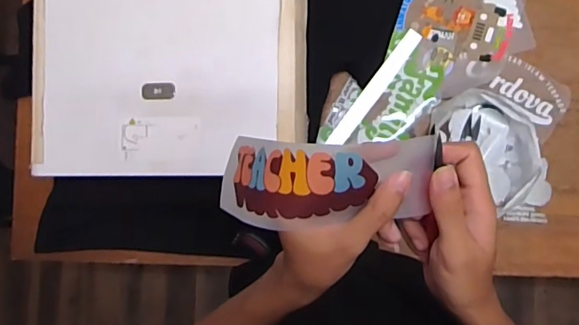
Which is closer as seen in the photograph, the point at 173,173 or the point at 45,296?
the point at 173,173

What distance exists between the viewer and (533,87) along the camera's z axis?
0.781 m

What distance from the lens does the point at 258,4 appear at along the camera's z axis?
666 millimetres

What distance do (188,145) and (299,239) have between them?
375 mm

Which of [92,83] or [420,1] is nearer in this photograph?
[92,83]

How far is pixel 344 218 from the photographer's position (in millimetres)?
335

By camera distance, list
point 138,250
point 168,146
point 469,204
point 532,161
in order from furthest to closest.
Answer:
point 138,250, point 532,161, point 168,146, point 469,204

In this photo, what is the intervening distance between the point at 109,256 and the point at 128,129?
272mm

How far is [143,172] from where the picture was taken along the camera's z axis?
676 millimetres

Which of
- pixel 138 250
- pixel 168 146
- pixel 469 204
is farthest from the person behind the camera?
pixel 138 250

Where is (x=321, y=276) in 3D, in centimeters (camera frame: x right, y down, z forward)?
(2.3, 8.3, 34.3)

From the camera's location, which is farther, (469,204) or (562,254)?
(562,254)

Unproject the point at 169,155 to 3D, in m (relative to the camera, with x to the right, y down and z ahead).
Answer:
(-0.170, -0.009, 0.671)

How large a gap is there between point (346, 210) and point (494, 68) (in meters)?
0.577

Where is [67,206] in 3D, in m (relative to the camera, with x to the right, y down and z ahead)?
(-0.376, 0.074, 0.805)

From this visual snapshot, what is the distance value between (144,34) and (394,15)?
1.378ft

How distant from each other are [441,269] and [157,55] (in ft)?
1.656

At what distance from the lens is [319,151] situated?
0.311 m

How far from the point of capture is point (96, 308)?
1.586m

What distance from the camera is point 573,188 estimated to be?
30.24 inches

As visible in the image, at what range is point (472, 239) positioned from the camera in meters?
0.326

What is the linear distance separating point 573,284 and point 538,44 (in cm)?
103.2

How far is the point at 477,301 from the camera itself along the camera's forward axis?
1.126 feet
